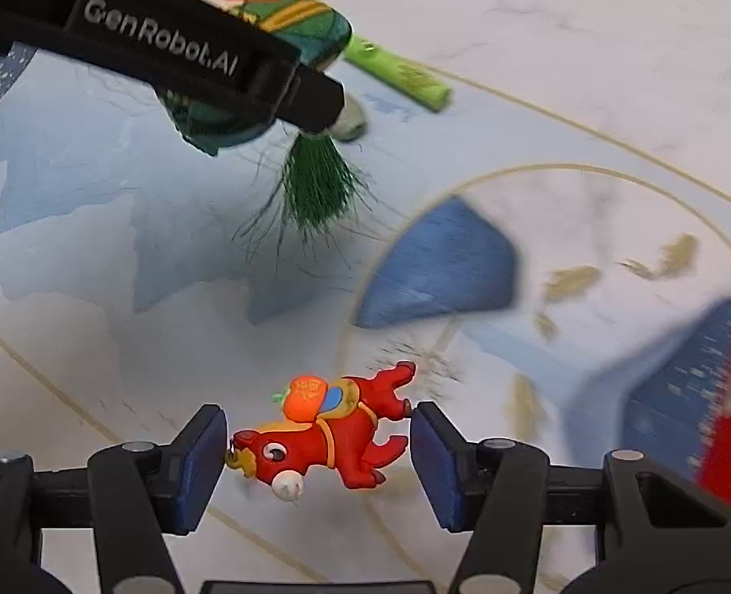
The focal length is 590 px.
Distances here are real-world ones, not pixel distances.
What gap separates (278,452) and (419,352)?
15.4 cm

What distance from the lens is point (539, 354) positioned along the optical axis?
0.28 meters

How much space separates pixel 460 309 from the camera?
0.29 meters

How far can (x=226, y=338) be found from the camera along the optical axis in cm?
29.5

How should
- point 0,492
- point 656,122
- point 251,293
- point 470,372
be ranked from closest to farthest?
1. point 0,492
2. point 470,372
3. point 251,293
4. point 656,122

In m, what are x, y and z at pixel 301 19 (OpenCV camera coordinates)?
(-0.020, -0.092, 0.180)

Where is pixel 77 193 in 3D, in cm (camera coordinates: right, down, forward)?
(-18.4, -6.6, 34.1)

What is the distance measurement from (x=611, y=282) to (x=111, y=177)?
0.993 feet

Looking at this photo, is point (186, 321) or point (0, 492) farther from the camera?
point (186, 321)

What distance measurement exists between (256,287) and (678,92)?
11.97 inches

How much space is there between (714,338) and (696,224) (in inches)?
2.73

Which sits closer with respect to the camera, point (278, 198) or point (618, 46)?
point (278, 198)

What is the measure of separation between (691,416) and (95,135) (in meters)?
0.40

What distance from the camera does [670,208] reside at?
1.010ft

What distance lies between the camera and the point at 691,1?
1.249ft

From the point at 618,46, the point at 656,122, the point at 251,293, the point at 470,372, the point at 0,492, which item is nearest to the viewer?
the point at 0,492

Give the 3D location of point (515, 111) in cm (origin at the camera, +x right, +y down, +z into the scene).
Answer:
(9.4, -11.3, 34.2)

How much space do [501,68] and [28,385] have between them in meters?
0.35

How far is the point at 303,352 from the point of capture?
289 mm

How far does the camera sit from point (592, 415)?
26.6 cm

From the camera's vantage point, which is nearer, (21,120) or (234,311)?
(234,311)

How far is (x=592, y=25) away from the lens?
1.216 ft

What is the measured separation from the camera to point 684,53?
1.172 ft
